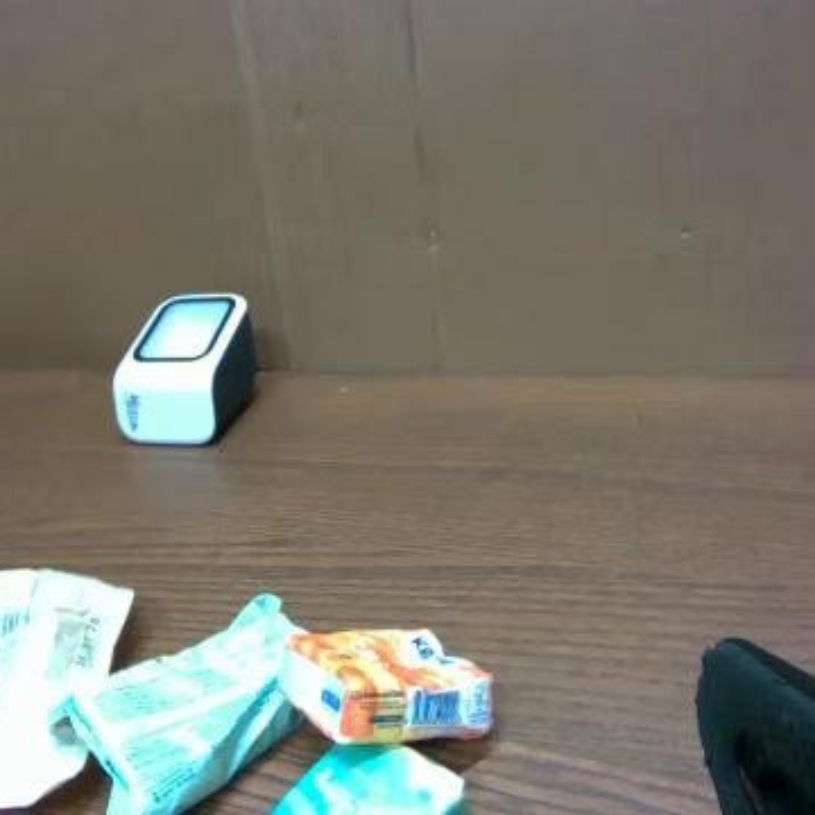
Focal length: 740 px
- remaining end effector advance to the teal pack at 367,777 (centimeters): 11.1
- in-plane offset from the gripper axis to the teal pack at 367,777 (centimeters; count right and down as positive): [+0.6, +15.9]
